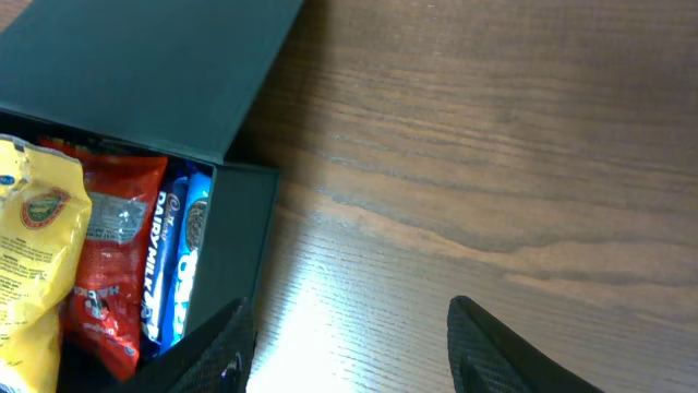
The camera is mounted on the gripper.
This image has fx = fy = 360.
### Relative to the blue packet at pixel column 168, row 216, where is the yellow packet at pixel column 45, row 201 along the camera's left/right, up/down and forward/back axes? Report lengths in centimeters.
left: 5.8 cm, then up: 1.1 cm, then back: 3.3 cm

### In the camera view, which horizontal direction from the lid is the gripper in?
right

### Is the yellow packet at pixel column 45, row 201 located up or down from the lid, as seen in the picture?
down

